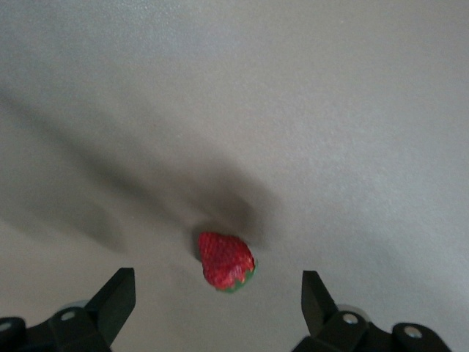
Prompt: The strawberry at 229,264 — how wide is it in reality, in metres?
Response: 0.030 metres

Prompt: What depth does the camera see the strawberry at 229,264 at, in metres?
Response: 0.163 metres

